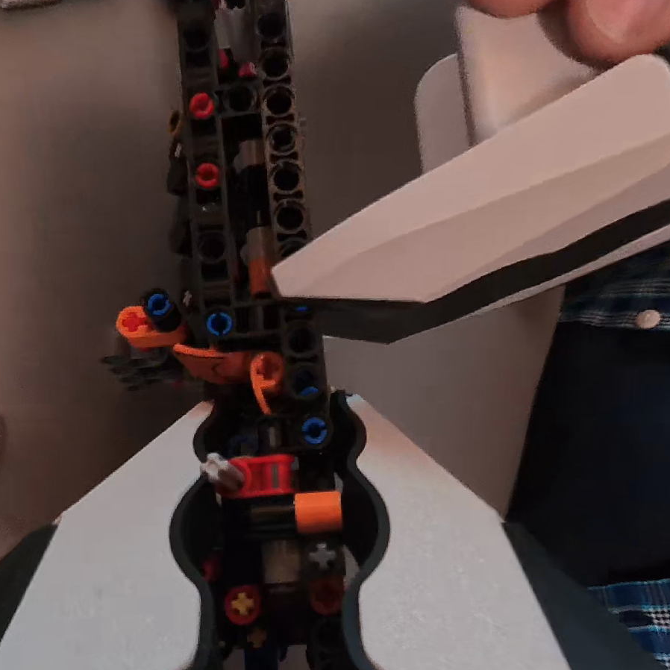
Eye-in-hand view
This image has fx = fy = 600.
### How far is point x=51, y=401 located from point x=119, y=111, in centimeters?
8.7

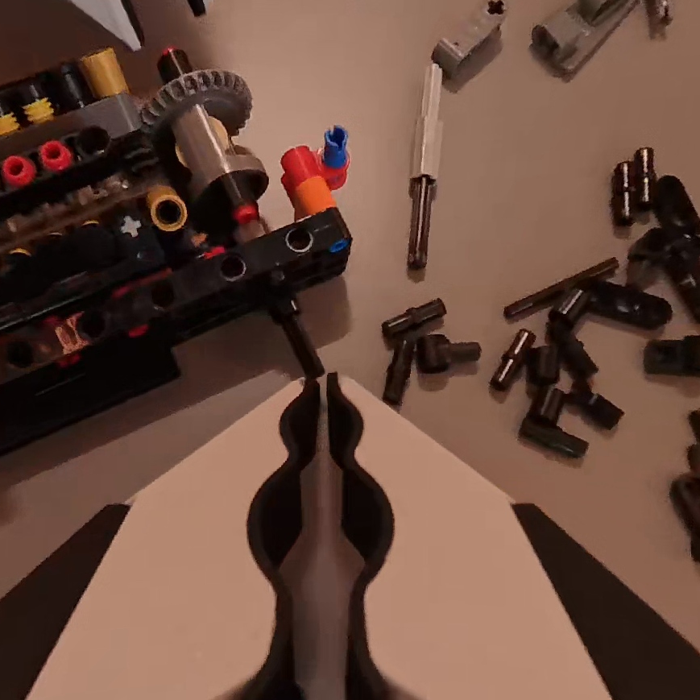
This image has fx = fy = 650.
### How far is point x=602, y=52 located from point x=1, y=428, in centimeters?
18.6

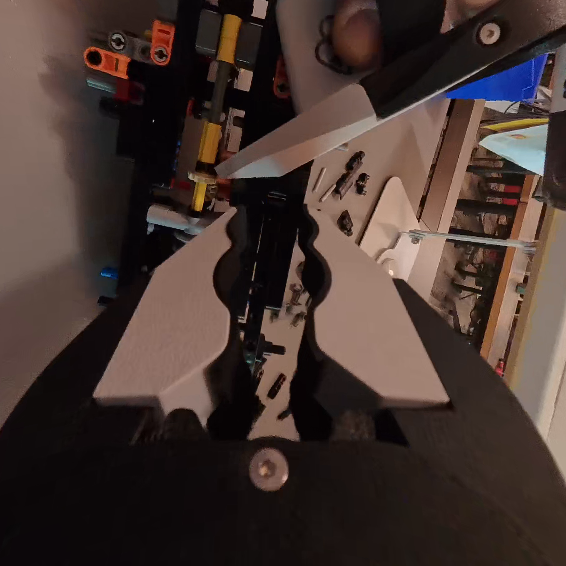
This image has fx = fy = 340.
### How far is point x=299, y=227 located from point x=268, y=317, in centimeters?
15.6

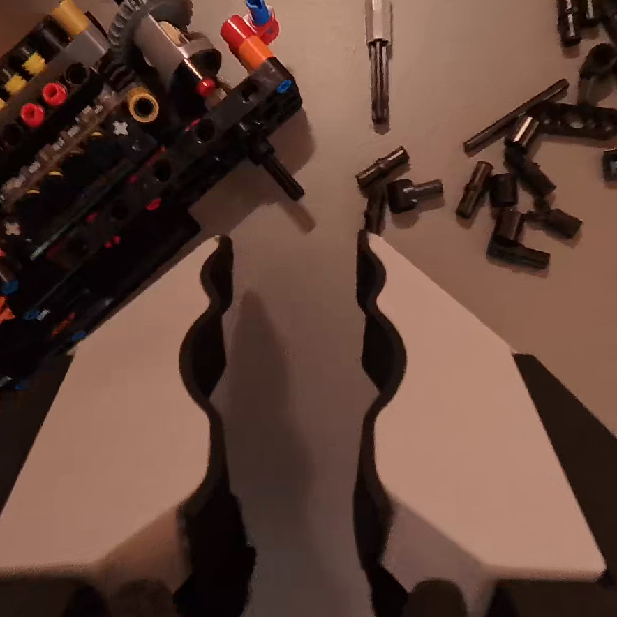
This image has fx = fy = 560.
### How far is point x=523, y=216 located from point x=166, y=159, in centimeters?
9.8

